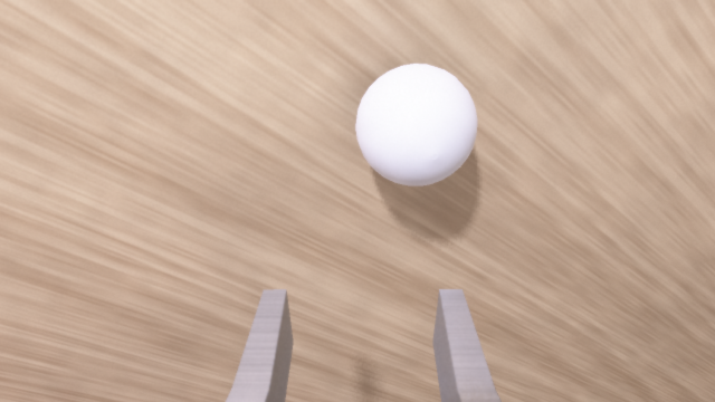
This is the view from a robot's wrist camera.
Prompt: how far in front of the tool tip is the ball at (417, 125), along the approach
Response: 4.0 cm

Prompt: Measure the gap from the fingertips to the surface at (44, 394).
Response: 19.4 cm

Prompt: Distance, please: fingertips to the surface at (674, 252).
Response: 21.3 cm

Prompt: Is the tool tip left of the ball at (417, 125)?
Response: yes

Prompt: The surface at (333, 191), relative to the gripper: left side or right side?
Response: left

